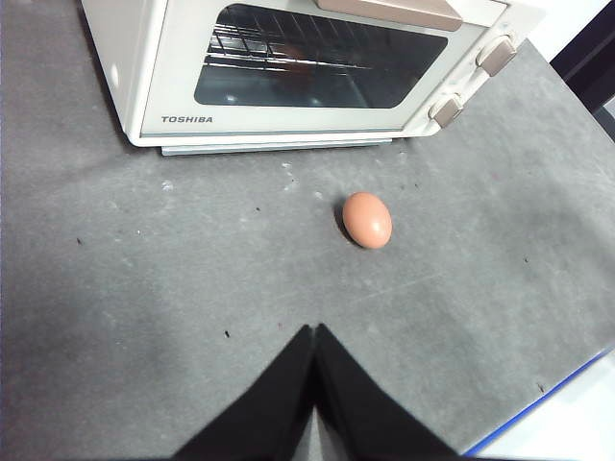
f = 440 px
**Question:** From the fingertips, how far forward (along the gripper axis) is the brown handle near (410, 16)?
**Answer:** 235mm.

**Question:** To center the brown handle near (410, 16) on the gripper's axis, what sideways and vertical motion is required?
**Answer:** 66mm to the right / 104mm up.

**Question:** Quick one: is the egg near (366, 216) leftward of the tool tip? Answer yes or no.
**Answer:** No.

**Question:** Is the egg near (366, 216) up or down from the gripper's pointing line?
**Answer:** Down.

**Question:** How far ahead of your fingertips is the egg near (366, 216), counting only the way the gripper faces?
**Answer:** 287mm.

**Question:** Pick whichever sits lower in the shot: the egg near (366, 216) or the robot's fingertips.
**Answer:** The robot's fingertips.

